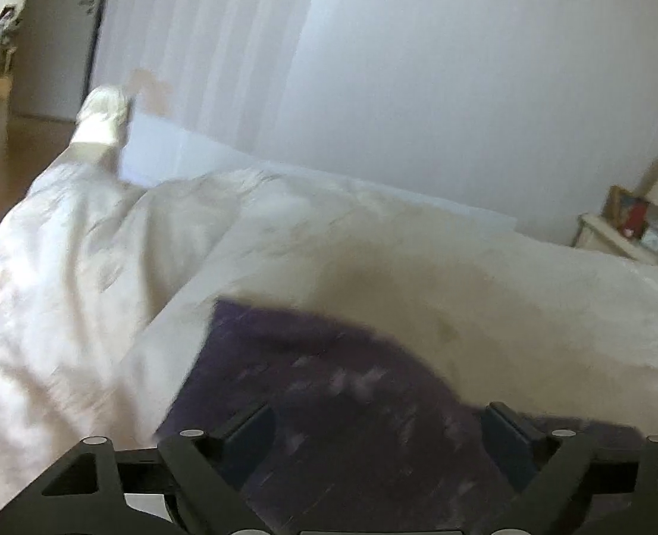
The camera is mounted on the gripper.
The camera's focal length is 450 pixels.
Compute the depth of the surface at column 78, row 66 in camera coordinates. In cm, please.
The surface at column 78, row 66 sits about 294.2 cm away.
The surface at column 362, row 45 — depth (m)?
About 1.137 m from the camera.
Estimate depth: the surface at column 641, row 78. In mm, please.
It's roughly 1323 mm from the lens.
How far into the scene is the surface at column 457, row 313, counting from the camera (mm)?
Roughly 434 mm from the viewpoint.
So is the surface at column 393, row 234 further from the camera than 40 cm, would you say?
Yes.
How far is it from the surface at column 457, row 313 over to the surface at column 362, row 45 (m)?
Around 0.967 m.
